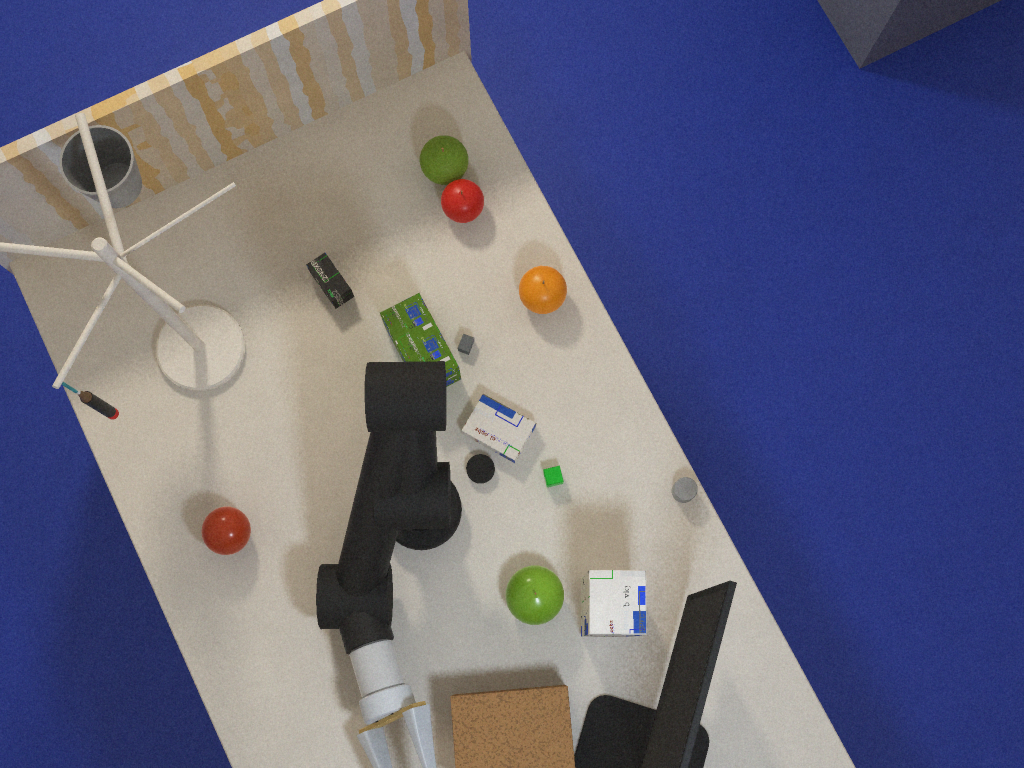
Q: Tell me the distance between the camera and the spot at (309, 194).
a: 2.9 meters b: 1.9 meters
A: b
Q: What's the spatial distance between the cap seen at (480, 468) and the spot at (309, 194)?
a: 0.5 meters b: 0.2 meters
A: a
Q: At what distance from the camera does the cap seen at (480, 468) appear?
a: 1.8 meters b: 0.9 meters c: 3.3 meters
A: a
